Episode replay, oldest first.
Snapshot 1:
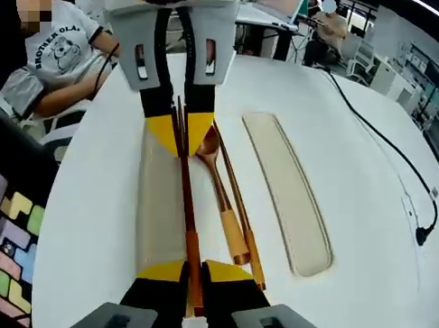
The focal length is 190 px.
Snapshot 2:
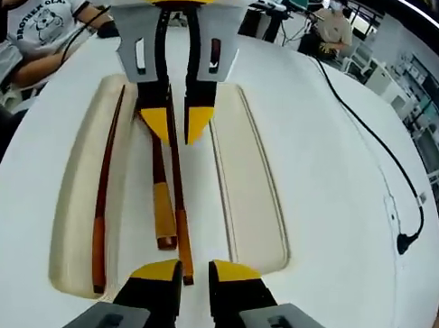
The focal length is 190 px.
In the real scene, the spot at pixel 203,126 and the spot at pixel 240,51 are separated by 282 mm, point to point.
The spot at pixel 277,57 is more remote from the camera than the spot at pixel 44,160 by 245 mm.
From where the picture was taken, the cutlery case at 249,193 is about 177 mm away.
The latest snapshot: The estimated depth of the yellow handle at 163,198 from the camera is 149 mm.
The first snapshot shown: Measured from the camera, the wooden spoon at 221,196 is 198 mm away.
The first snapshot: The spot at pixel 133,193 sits 190 mm from the camera.
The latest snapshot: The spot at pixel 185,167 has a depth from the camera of 176 mm.
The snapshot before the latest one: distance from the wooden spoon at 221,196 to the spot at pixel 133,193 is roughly 96 mm
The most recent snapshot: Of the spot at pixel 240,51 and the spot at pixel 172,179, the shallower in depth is the spot at pixel 172,179.
